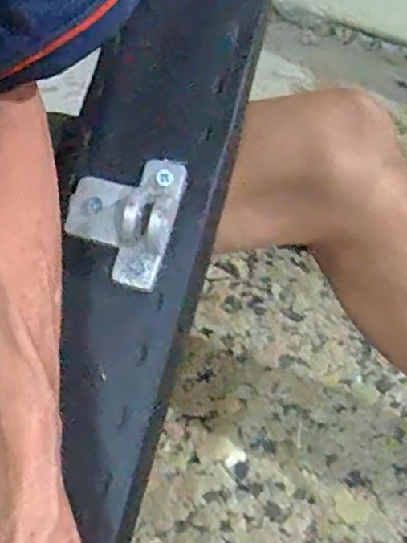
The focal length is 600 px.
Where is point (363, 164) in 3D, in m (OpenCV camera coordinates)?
(0.115, -0.077, 0.438)

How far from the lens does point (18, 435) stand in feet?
0.99

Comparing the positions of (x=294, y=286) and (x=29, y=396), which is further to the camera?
(x=294, y=286)

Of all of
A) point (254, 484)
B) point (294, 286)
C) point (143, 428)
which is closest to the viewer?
point (143, 428)

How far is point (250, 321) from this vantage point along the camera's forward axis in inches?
24.68

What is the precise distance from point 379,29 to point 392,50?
0.363 ft

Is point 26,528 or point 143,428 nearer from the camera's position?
point 26,528

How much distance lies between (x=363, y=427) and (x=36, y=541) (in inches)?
12.96

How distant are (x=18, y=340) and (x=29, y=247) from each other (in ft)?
0.16

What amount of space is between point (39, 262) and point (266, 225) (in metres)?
0.19

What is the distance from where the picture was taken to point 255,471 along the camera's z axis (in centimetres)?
49.6

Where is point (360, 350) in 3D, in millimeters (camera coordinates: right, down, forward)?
(155, 79, 599)

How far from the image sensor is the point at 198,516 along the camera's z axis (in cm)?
46.5

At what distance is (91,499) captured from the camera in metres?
0.35

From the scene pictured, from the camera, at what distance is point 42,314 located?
12.63 inches

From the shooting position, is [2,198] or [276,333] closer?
[2,198]

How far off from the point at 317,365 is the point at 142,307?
10.66 inches

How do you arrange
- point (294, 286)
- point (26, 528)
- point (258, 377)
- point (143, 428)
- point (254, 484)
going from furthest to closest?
point (294, 286), point (258, 377), point (254, 484), point (143, 428), point (26, 528)

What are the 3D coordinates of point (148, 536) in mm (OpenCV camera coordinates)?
(-42, 199, 451)

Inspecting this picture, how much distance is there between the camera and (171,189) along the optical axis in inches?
14.77

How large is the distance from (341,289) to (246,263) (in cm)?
23.4

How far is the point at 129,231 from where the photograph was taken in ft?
1.20

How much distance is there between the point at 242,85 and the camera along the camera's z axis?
0.41 meters
